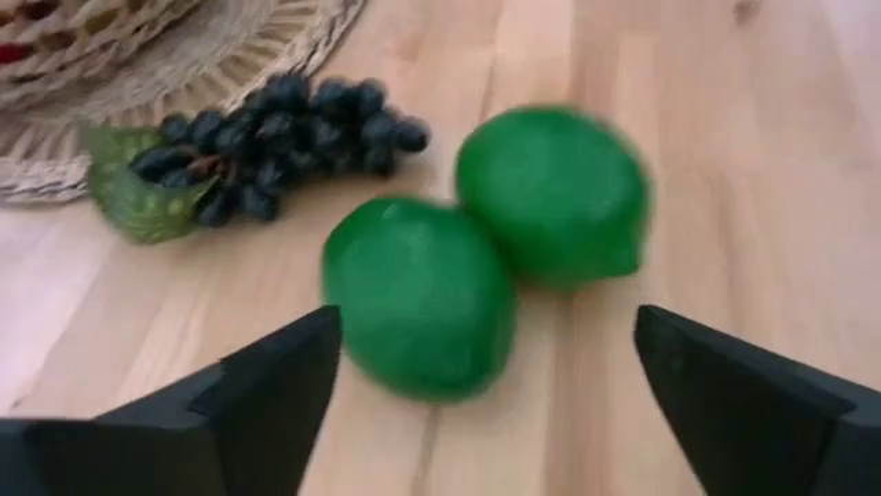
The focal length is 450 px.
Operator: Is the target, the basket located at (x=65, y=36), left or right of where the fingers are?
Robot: left
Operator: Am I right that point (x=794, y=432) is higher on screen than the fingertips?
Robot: no
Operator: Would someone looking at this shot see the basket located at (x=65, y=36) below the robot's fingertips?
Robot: no
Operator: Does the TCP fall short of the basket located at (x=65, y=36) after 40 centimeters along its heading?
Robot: no
